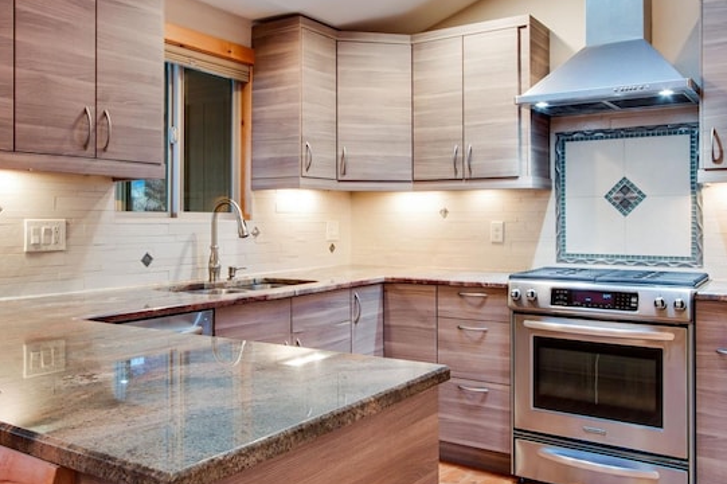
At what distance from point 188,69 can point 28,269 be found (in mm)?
1362

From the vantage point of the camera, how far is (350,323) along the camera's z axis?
131 inches

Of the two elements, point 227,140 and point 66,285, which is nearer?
point 66,285

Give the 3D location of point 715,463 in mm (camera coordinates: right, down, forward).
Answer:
(1404, 882, 2742)

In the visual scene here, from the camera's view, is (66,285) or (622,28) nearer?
(66,285)

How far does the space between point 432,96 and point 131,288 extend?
1.90 metres

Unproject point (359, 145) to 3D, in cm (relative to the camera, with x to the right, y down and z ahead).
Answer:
(-2, -53, 378)

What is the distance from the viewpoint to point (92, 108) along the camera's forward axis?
96.3 inches

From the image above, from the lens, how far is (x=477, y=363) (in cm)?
331

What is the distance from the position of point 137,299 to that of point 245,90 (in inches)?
62.6

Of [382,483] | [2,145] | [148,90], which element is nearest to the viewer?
[382,483]

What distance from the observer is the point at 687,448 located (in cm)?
278

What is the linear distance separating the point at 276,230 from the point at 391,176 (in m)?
0.72

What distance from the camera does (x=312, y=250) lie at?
407cm

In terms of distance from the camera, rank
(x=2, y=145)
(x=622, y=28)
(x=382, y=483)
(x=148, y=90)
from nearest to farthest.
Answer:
1. (x=382, y=483)
2. (x=2, y=145)
3. (x=148, y=90)
4. (x=622, y=28)

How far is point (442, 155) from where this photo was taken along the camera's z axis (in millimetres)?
3723

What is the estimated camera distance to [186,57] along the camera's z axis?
3.30m

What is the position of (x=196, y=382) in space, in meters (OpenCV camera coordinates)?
(-0.28, 0.24, 1.14)

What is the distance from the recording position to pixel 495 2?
12.9 feet

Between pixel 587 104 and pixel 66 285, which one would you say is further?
pixel 587 104

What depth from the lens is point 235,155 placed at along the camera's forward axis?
369 cm

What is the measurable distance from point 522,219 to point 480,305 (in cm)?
74

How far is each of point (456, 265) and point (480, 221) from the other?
11.8 inches
